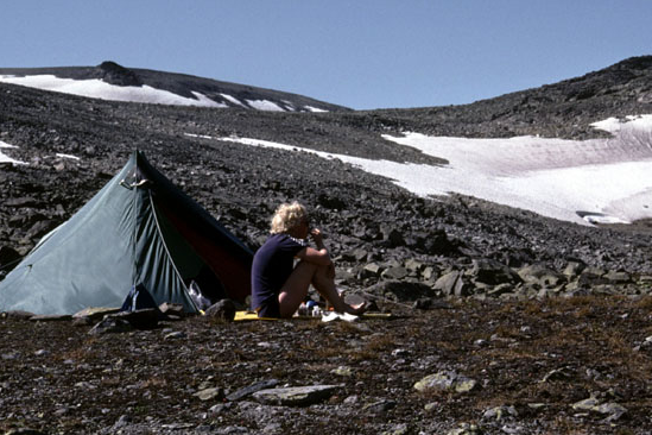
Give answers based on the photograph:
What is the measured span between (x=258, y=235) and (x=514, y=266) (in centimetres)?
826

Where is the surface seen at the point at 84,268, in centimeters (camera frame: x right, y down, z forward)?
(-436, 93, 1616)

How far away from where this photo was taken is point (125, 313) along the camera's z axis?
1393 cm

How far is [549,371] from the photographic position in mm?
9866

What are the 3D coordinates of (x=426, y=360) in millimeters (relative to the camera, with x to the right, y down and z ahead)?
(1281, 1816, 10965)

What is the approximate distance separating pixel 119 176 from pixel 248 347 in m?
6.54

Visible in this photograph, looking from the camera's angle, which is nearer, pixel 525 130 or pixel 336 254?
pixel 336 254

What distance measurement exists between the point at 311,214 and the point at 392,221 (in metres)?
3.10

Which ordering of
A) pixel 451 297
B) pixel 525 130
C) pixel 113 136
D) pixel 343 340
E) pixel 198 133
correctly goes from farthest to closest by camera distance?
pixel 525 130 > pixel 198 133 > pixel 113 136 > pixel 451 297 > pixel 343 340

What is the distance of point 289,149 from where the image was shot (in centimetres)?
5488

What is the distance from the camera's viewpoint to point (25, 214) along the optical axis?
2497cm

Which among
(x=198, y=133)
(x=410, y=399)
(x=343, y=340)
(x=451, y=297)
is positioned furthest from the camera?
(x=198, y=133)

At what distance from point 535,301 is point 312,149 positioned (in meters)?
41.4

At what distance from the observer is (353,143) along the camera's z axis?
207 feet

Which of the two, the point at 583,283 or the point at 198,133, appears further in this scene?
the point at 198,133

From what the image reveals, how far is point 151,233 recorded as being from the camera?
16328 mm

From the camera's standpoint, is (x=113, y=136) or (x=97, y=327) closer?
(x=97, y=327)

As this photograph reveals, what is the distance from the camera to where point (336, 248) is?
85.8ft

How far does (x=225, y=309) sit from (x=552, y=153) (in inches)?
2201

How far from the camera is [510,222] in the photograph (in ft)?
120

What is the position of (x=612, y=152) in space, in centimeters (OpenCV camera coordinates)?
(2190, -497, 6596)

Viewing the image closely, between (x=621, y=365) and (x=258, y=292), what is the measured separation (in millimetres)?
6464

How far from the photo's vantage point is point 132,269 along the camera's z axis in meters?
16.0
